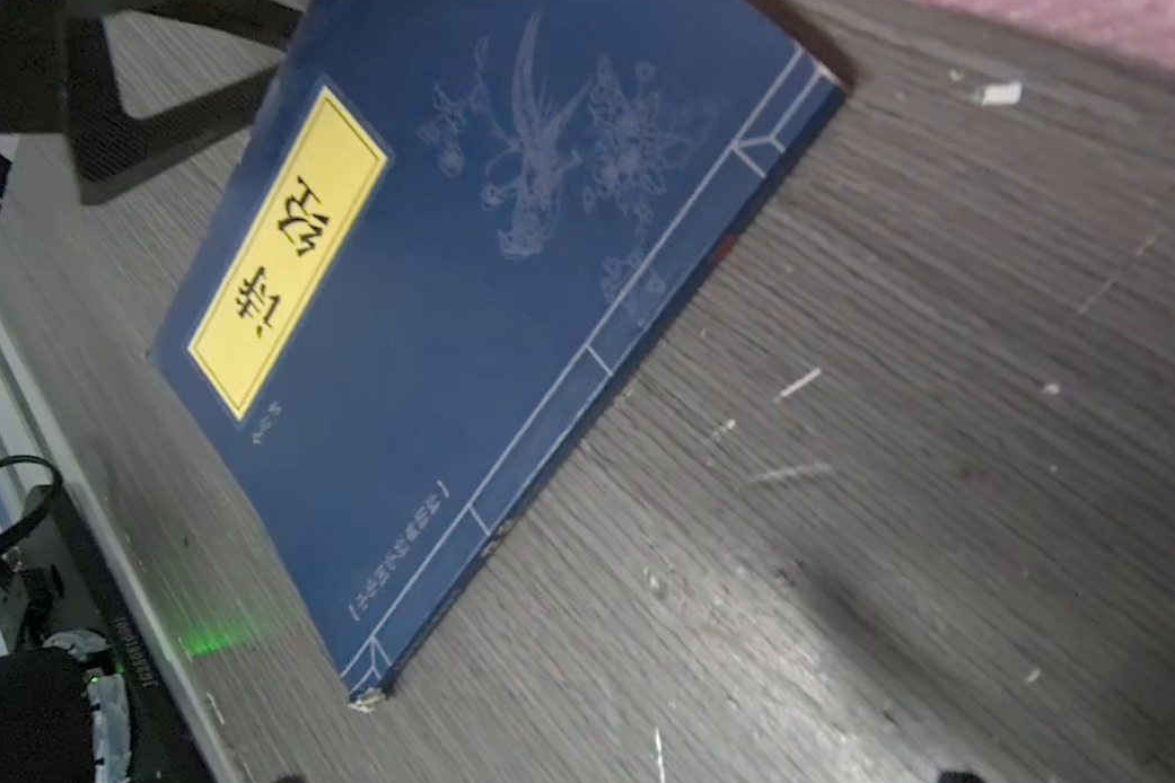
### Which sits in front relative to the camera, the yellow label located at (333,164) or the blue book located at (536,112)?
blue book

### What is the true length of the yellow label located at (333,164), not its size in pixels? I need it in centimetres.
9.1

